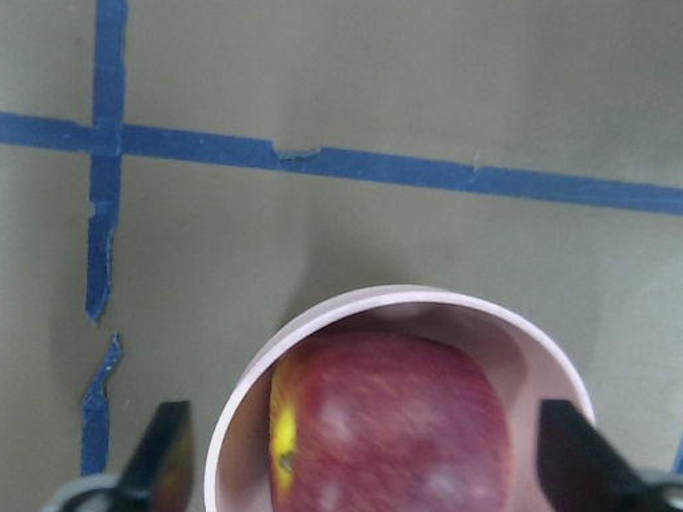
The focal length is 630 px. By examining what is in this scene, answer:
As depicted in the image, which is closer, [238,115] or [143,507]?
[143,507]

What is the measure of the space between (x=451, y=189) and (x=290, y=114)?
0.202 ft

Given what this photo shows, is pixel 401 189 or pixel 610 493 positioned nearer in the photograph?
pixel 610 493

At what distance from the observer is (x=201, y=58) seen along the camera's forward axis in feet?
0.66

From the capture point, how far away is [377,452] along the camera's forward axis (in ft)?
0.57

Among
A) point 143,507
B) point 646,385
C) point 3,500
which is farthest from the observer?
point 646,385

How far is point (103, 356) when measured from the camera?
22.0cm

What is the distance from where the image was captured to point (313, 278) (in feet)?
0.73

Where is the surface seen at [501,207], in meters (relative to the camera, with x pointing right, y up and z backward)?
(0.057, 0.017, -0.226)

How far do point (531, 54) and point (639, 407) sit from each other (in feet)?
0.48

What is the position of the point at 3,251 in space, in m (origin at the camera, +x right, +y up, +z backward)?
(-0.114, 0.001, -0.207)

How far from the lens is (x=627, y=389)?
252 mm

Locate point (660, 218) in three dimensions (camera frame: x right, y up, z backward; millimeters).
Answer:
(118, 14, -236)

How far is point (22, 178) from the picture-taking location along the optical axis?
20.2 centimetres

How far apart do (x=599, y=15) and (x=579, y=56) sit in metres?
0.01

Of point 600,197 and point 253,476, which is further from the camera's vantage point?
point 600,197

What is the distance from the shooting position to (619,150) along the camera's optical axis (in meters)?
0.23

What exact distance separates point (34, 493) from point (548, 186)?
222 millimetres

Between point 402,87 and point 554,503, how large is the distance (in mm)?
135

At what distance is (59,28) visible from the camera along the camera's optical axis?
0.634 feet

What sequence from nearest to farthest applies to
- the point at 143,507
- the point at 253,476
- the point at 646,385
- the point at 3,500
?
1. the point at 143,507
2. the point at 253,476
3. the point at 3,500
4. the point at 646,385

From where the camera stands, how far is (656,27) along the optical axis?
0.716 feet

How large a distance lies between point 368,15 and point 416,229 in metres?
0.07
